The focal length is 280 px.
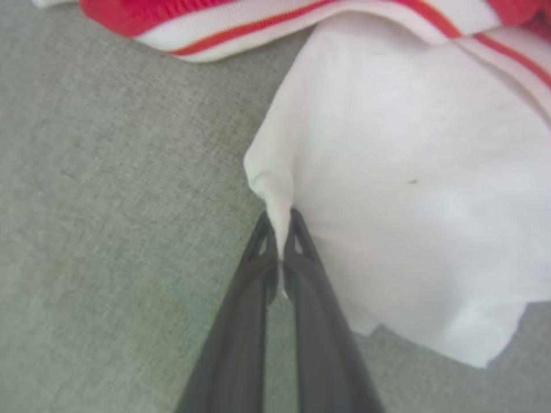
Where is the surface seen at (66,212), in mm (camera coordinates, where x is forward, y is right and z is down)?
(117, -84, 2)

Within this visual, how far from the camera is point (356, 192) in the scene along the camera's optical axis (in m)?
0.10

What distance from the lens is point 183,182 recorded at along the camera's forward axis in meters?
0.11

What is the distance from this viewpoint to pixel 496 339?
8.8 centimetres

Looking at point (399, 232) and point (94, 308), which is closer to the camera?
point (399, 232)

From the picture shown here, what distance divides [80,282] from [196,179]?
6.4cm

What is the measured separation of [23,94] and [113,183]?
0.193 feet

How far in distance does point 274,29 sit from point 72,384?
6.34 inches

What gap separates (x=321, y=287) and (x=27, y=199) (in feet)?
0.42

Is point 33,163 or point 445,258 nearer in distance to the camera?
point 445,258

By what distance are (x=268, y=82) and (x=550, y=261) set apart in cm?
11.3

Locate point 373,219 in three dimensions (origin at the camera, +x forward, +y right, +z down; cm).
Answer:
(9.8, 3.5, 0.5)

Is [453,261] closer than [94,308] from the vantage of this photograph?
Yes

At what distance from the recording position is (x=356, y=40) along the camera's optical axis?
9.4 cm

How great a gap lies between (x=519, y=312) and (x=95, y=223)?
15.8cm

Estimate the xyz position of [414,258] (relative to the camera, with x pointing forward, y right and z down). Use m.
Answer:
(0.094, 0.048, 0.018)

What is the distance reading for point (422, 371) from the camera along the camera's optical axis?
0.10 metres

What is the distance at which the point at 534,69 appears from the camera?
7.8 centimetres

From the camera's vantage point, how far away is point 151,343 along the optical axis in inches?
4.46

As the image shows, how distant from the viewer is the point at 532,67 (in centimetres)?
7.8

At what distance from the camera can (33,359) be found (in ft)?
0.40
